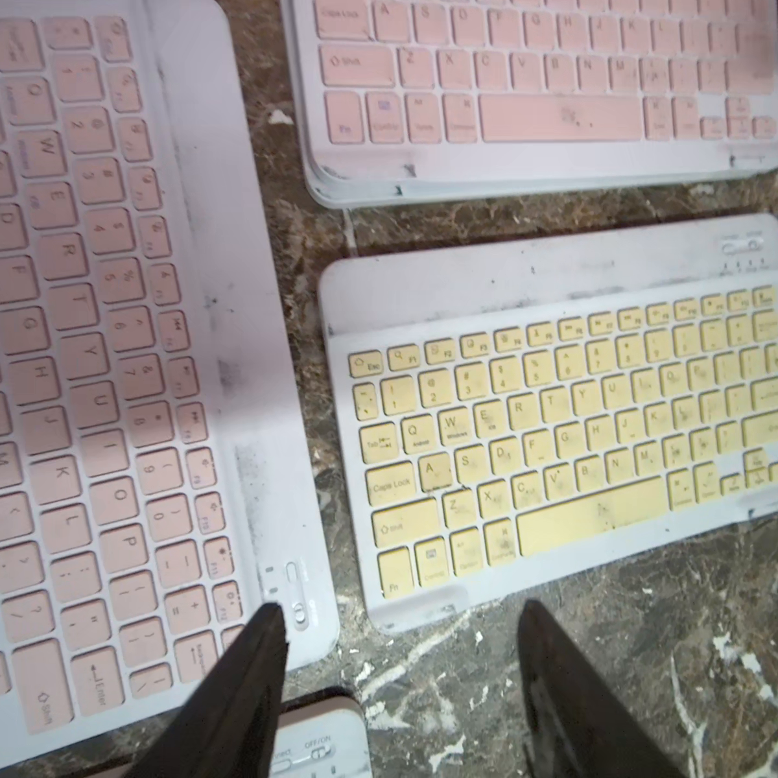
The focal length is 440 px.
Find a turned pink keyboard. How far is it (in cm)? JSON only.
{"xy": [488, 66], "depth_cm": 18.4}
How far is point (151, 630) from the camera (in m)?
0.163
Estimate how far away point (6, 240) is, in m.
0.151
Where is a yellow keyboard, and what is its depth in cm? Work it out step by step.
Location: (535, 433)
Edge pixels: (553, 315), (591, 538)
Span in pixels = √((591 - 553)² + (538 - 315)²) = 226 px
Actual span ≈ 10.4 cm
Depth = focal length · actual span / span in pixels = 440 · 10.4 / 226 = 20.2 cm
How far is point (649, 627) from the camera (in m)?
0.226
